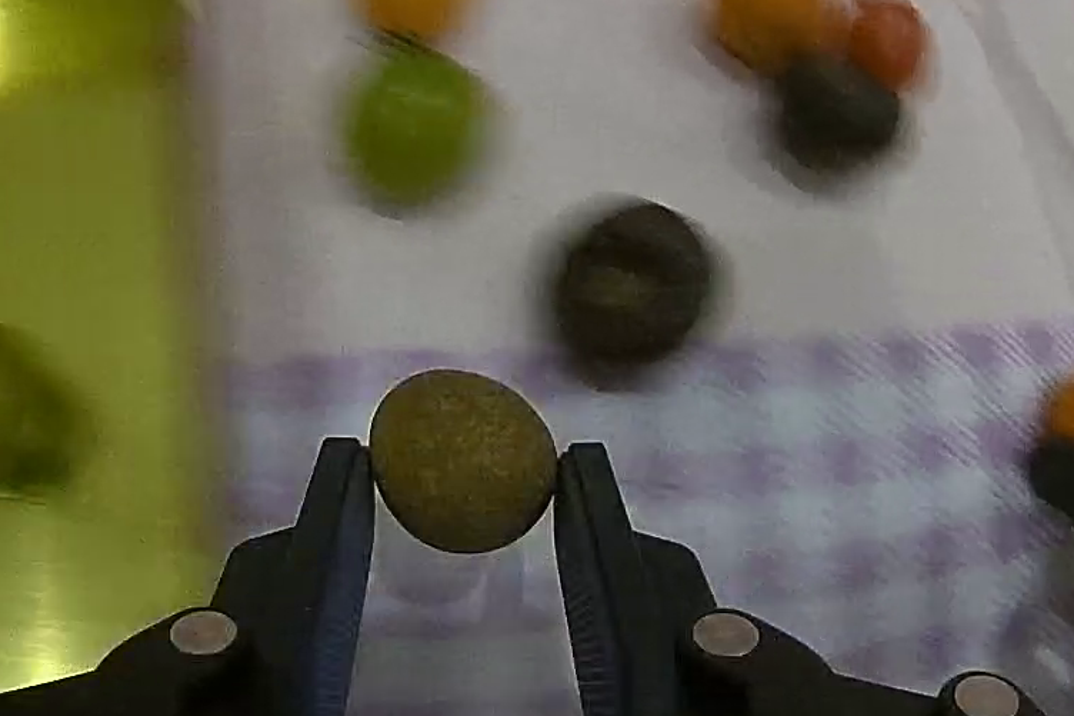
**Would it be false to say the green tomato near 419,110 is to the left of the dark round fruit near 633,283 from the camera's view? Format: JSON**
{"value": "no"}

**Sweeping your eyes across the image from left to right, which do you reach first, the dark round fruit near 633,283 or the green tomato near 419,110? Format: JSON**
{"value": "the green tomato"}

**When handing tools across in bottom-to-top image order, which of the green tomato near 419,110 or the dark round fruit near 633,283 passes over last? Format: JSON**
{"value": "the green tomato"}

